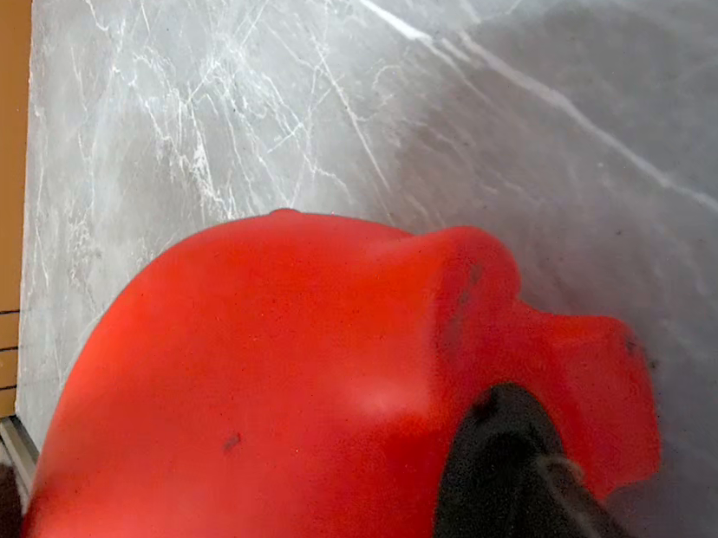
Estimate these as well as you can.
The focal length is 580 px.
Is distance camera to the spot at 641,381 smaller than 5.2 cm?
No

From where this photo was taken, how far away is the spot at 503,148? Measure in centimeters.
Approximately 14.4 cm.

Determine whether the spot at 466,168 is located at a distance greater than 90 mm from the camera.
Yes

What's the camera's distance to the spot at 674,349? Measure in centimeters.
Approximately 12.4 cm.

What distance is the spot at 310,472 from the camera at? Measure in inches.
Depth: 3.0 in.

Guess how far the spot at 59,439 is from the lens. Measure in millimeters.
It's about 91 mm away.

